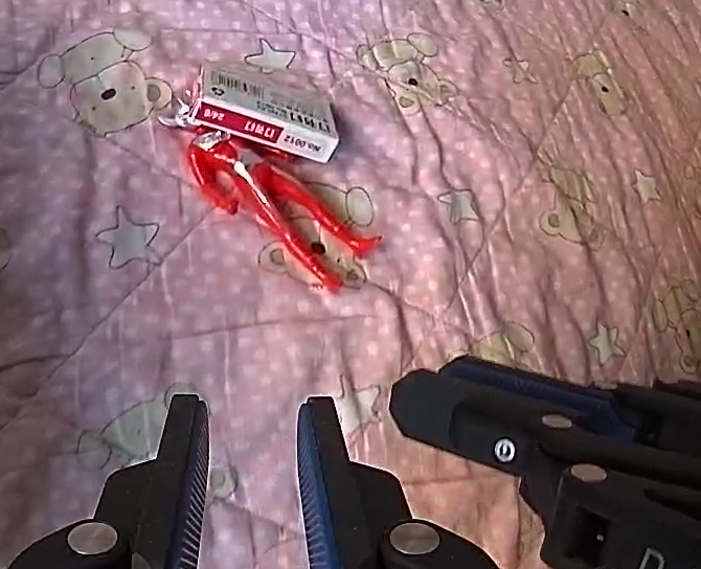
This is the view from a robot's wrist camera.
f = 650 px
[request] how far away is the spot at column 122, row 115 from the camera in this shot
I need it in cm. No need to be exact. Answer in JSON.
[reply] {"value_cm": 29}
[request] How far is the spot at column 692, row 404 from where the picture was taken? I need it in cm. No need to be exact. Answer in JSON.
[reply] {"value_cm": 16}
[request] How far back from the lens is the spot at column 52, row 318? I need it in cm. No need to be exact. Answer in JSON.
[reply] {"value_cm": 25}
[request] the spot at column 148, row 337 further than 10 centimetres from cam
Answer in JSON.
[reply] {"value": true}
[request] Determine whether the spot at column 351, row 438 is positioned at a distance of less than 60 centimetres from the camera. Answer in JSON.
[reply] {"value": true}
